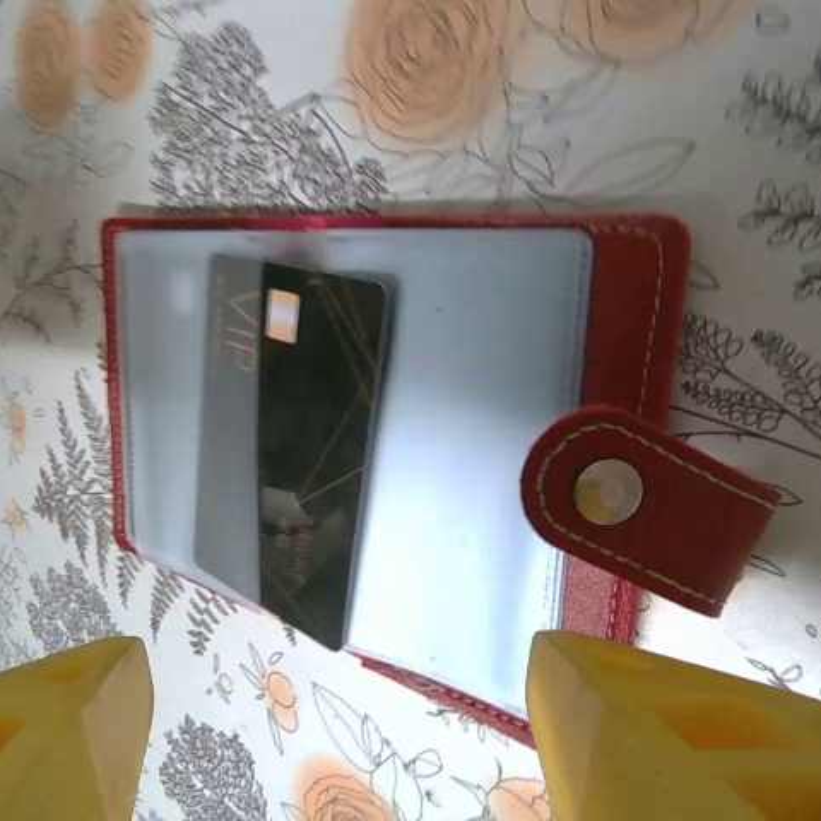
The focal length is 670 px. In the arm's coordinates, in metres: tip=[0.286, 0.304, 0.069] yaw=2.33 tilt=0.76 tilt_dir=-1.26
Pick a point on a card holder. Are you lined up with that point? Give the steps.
Card holder: pixel (490, 394)
Where the gripper would land if lowered vertically: (507, 560)
Error right in the image: about -0.004 m
Error up in the image: about 0.032 m
Image right, in the arm's axes = (cos(yaw), sin(yaw)) = (cos(2.33), sin(2.33)) = (-0.688, 0.725)
Image up, in the arm's axes = (-sin(yaw), cos(yaw)) = (-0.725, -0.688)
Move = error right * image right + error up * image up = -0.004 * (-0.688, 0.725) + 0.032 * (-0.725, -0.688) = (-0.020, -0.025) m
Target = tip + move = (0.286, 0.304) + (-0.020, -0.025) = (0.266, 0.279) m
Length of the move = sqrt((-0.020)^2 + (-0.025)^2) = 0.032 m
Lined up (within 0.02 m)? 0.032 >= 0.02, so no
